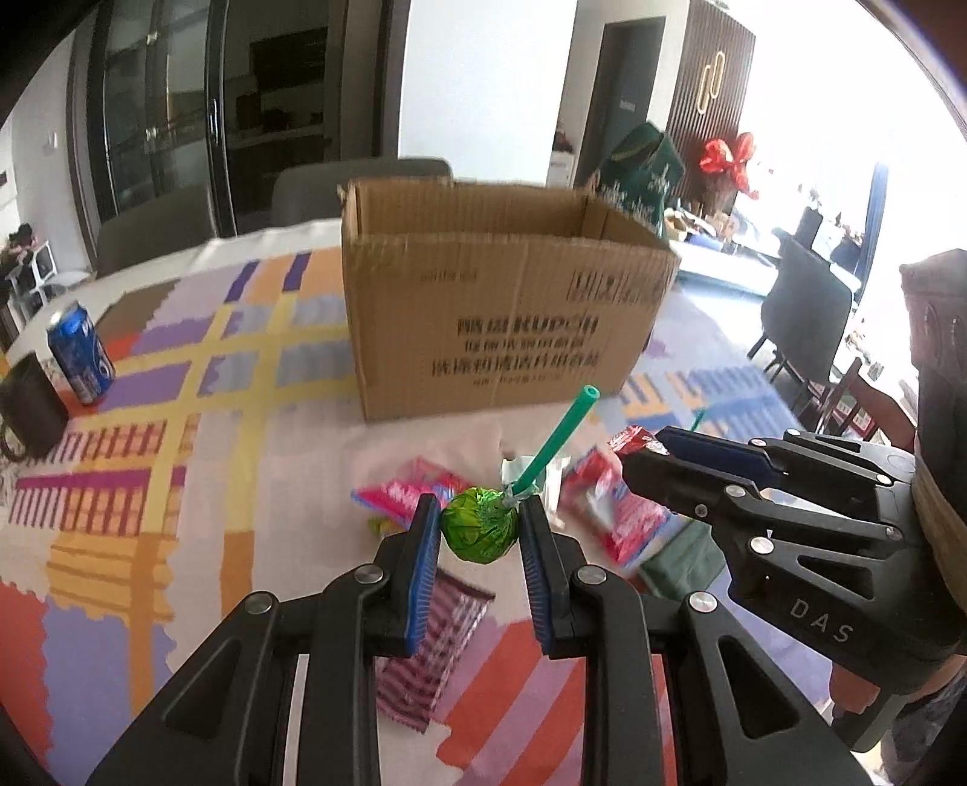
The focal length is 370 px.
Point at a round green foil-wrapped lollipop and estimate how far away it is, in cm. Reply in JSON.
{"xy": [478, 525], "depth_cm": 11.1}
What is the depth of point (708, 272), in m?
2.136
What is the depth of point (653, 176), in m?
0.369
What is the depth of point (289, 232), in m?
0.549
